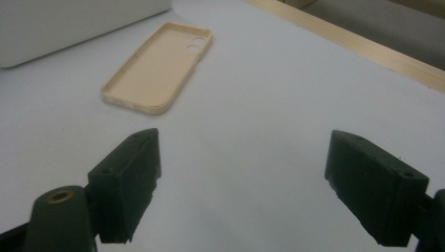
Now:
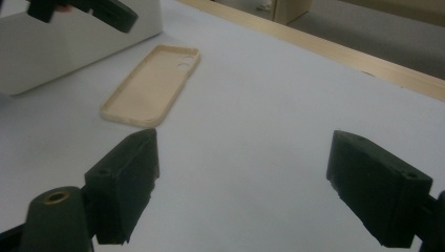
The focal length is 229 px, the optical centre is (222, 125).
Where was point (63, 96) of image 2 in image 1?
[61, 73]
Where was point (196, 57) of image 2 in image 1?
[208, 39]
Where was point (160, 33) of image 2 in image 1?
[168, 9]
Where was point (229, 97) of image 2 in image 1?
[242, 86]
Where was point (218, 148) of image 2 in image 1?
[230, 142]
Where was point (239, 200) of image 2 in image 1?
[251, 202]
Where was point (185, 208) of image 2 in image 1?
[192, 208]
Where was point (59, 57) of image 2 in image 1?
[57, 29]
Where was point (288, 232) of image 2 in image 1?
[303, 242]
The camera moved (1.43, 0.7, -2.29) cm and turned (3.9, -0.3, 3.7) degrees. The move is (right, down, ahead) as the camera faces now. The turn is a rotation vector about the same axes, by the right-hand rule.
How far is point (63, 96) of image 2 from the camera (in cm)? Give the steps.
Match in image 1: (61, 73)
Lens distortion: small
With the camera's turn undone = (61, 73) rotated by (-3.9, 0.3, -3.7) degrees = (62, 100)
Shift in y = 100 - 96 = 4 px, too small to triangulate
Depth by eye ~ 30.7 cm
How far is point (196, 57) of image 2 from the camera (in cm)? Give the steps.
Match in image 1: (208, 39)
Lens distortion: small
With the camera's turn undone = (208, 39) rotated by (-3.9, 0.3, -3.7) degrees = (205, 57)
Shift in x = 205 - 196 = 9 px, too small to triangulate
Depth by eye ~ 35.4 cm
